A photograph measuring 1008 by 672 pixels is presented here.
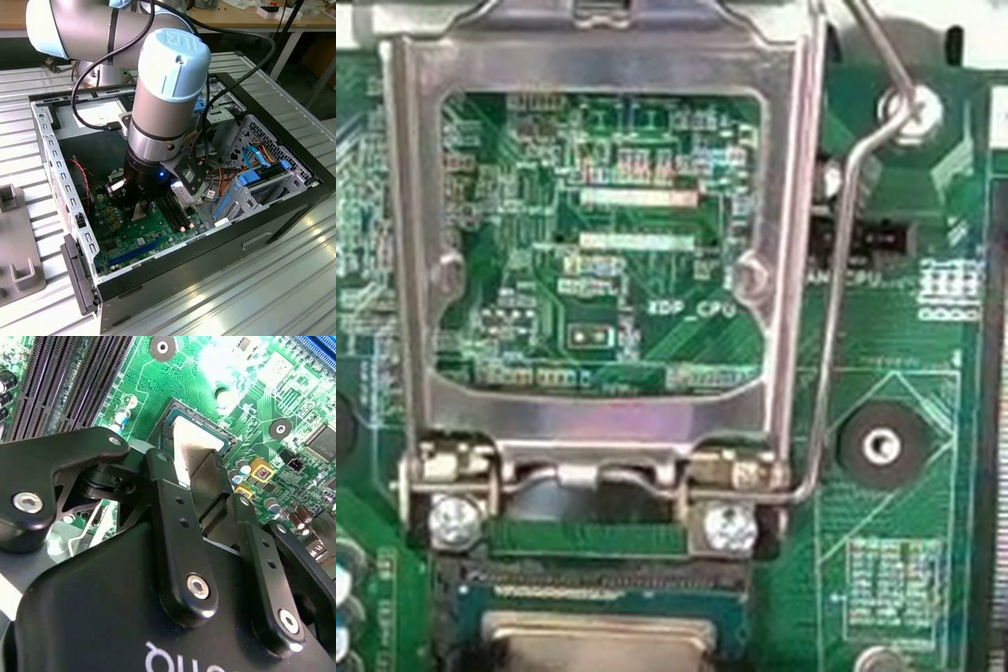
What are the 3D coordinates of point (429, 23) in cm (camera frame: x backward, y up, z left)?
(-16.3, 4.1, 3.2)

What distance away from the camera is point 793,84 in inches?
5.32

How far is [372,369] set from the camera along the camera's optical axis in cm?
16.1

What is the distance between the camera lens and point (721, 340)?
16.5 cm

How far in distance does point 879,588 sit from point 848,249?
1.87 inches

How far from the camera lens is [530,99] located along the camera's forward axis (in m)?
0.160

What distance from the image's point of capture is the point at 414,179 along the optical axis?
5.44 inches

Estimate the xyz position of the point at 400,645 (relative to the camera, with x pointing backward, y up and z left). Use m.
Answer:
(-0.164, -0.041, 0.036)

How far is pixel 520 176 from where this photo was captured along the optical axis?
0.160 m

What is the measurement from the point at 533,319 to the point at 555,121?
2.5 cm

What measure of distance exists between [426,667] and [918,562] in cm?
6.6

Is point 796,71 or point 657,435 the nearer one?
point 796,71

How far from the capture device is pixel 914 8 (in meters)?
0.172

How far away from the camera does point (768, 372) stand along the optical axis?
0.507 feet

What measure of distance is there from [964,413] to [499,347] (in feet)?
0.202

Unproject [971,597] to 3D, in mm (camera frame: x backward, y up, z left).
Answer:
(-170, -34, -39)

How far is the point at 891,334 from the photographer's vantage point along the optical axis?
16.6cm

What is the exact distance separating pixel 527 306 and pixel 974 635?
0.073 meters

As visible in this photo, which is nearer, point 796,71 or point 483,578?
point 796,71

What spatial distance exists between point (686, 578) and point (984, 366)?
0.047 meters
